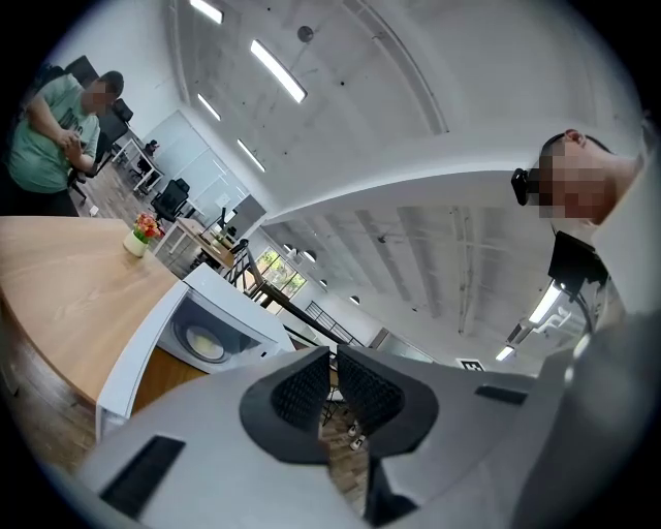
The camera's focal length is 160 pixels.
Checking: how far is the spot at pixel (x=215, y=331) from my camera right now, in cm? 54.9 centimetres
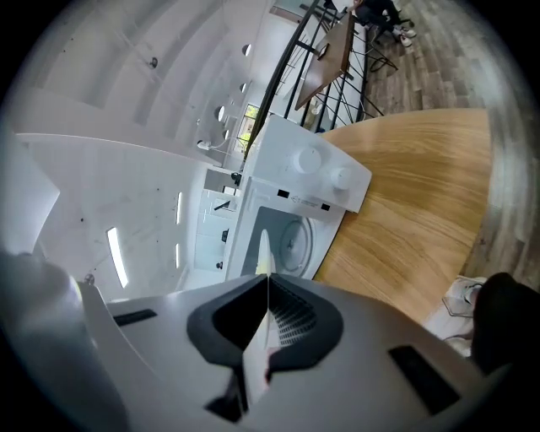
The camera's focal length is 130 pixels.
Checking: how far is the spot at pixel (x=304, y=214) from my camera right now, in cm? 26.2 centimetres
